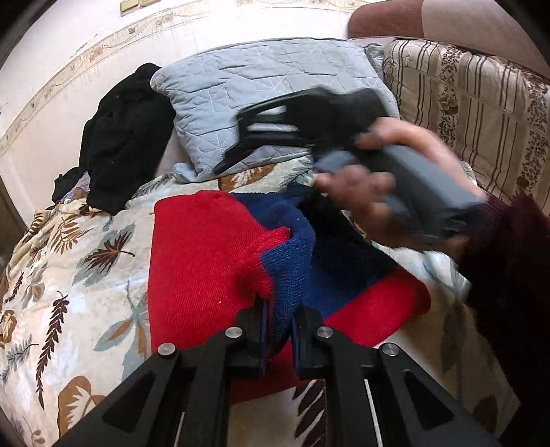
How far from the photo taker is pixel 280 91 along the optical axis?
1.313 ft

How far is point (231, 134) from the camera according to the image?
372mm

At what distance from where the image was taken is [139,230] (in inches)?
13.03

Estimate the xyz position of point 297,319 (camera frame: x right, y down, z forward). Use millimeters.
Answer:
(10, 42, 89)

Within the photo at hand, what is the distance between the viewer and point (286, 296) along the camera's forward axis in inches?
3.82

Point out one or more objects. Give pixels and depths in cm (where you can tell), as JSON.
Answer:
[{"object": "grey pillow", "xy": [268, 75], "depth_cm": 40.0}, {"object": "black clothes", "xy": [124, 134], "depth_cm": 41.6}, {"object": "leaf-print bed cover", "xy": [75, 275]}]

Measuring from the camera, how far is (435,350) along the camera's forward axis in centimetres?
13.0

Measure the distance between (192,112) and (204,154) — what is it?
10.3 cm

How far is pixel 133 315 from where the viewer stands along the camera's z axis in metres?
0.205

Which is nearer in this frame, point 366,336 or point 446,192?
point 446,192

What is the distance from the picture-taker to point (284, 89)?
40.2 cm

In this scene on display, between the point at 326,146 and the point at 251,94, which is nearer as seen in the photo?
the point at 326,146

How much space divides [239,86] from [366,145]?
376 mm

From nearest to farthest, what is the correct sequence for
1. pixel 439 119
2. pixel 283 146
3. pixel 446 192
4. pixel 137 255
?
pixel 446 192 < pixel 283 146 < pixel 137 255 < pixel 439 119

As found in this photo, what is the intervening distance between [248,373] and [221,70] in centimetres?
52.1

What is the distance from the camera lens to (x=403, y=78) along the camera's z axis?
16.25 inches

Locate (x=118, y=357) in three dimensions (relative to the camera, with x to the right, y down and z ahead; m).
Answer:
(-0.178, 0.148, 0.159)

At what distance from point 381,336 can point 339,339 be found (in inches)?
4.09
